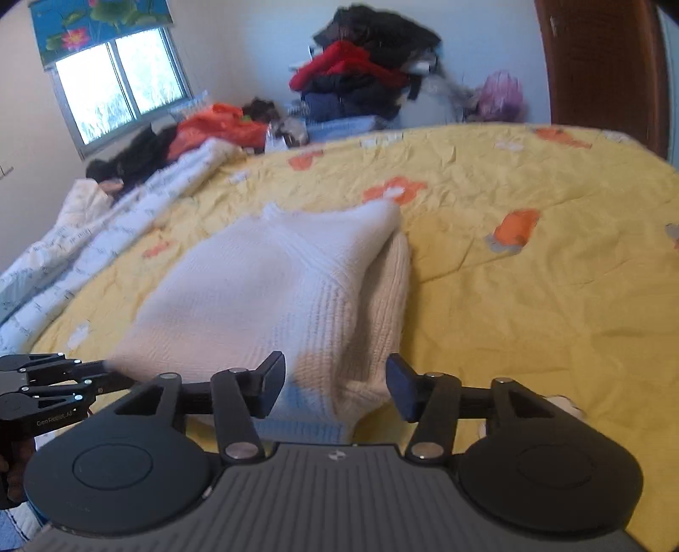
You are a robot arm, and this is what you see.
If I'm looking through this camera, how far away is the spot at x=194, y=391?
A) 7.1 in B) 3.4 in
B
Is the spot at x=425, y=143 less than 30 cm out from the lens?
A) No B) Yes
A
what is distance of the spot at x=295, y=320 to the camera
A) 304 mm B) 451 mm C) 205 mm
C
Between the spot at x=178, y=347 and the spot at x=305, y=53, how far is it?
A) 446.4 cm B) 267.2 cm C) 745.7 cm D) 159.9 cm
B
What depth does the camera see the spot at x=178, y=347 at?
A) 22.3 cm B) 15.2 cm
A
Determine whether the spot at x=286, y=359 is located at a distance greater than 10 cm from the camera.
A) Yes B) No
A
